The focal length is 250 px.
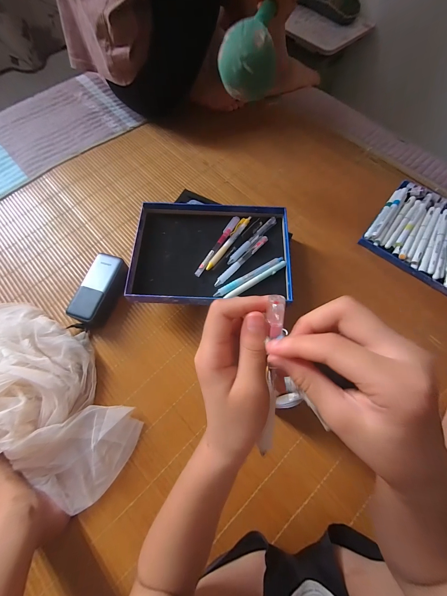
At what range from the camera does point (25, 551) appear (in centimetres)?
26.7

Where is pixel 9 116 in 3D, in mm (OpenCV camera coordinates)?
(-570, -482, 659)

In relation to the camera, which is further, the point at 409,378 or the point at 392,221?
the point at 392,221

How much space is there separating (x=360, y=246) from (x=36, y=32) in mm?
1506

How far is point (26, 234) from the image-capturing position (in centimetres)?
54.3

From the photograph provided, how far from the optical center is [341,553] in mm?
312

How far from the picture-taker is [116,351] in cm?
44.8

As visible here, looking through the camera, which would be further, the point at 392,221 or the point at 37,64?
the point at 37,64

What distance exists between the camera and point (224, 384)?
0.148m

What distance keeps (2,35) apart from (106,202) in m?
1.008

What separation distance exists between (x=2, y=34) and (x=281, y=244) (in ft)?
4.443

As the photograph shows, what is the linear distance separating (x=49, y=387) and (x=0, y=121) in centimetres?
74.2

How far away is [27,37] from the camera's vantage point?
0.971 metres

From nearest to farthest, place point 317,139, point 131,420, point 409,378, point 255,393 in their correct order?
point 409,378 < point 255,393 < point 131,420 < point 317,139

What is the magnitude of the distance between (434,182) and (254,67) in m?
0.501

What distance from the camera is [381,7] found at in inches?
36.82

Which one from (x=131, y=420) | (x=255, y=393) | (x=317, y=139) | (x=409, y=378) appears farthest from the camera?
(x=317, y=139)

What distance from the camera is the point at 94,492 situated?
363mm

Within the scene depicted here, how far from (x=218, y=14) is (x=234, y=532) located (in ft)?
3.235

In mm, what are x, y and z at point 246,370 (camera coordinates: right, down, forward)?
(13, 43, 146)

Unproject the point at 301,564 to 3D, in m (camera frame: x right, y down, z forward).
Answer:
(0.095, 0.322, 0.299)

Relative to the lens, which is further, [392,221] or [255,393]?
[392,221]

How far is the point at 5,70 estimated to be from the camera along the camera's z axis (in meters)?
1.009
